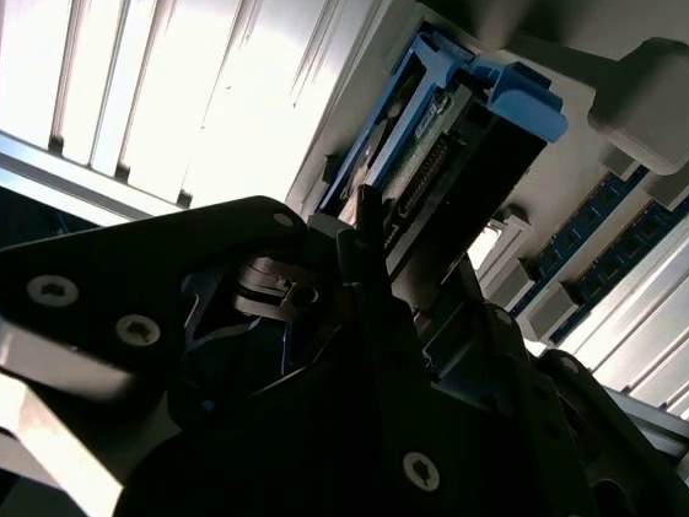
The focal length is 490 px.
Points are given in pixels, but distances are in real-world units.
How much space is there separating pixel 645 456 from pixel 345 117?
222 millimetres

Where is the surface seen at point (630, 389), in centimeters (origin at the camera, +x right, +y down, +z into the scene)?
(22.6, 10.4, 37.0)

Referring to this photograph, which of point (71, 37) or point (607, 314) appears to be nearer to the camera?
point (71, 37)

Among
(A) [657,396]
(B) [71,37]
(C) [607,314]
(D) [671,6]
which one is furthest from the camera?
(A) [657,396]

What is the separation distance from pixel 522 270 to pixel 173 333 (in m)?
0.266

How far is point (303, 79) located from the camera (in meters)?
0.270

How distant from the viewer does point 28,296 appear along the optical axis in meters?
0.068

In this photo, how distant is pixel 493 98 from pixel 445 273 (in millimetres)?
46

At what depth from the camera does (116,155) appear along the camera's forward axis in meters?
0.295

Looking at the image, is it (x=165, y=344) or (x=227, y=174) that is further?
(x=227, y=174)

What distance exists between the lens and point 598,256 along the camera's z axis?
0.307 m

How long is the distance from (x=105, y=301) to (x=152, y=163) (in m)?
0.246

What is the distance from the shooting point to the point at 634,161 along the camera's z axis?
254 mm

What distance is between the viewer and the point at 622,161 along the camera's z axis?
0.262 metres

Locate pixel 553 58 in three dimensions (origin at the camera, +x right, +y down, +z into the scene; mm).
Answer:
(82, -79, 188)

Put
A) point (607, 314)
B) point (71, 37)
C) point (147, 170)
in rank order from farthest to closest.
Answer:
point (607, 314)
point (147, 170)
point (71, 37)

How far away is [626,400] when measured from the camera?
14.82 inches

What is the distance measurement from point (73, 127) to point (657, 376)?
439 millimetres

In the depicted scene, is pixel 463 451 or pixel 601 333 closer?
pixel 463 451

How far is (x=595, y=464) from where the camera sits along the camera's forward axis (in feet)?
0.330

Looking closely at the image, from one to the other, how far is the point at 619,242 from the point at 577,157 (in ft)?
0.205

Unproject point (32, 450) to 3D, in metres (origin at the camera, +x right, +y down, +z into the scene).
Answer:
(-0.045, 0.028, 0.071)

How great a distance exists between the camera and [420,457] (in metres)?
0.066
